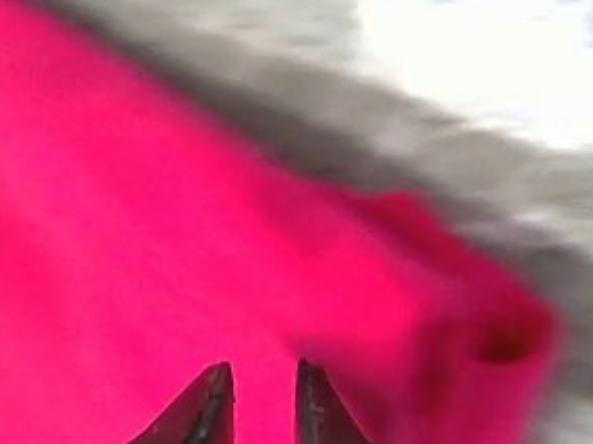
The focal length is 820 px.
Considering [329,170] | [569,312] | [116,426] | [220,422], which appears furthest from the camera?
[116,426]

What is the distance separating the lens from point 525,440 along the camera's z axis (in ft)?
0.52

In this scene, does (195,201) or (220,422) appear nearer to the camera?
(220,422)

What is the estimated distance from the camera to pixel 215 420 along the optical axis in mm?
117

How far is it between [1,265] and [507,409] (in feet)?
0.53

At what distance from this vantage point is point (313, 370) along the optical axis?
0.14 meters

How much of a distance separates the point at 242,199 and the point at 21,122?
0.07 metres

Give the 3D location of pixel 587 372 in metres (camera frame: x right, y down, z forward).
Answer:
(0.052, 0.027, 0.144)

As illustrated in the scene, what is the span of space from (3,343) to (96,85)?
0.11 m

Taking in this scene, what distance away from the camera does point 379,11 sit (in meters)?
0.15

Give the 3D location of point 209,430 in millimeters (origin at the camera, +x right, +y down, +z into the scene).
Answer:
(-12, 28, 109)

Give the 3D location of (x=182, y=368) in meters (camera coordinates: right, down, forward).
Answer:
(-0.027, 0.034, 0.188)

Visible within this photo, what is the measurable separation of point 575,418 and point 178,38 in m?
0.12

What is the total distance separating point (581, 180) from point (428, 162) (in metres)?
0.03

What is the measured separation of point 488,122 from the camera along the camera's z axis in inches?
5.56

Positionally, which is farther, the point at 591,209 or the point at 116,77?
the point at 116,77

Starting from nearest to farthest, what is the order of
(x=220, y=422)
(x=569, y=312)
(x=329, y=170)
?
(x=220, y=422) < (x=569, y=312) < (x=329, y=170)

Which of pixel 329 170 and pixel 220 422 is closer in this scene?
pixel 220 422

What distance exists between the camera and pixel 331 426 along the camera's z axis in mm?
108

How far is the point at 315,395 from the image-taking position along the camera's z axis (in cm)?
12.3

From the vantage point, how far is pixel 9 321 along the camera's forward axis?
0.24 meters

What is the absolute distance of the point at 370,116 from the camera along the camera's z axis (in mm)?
158

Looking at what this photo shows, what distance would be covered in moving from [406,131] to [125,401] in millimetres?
108
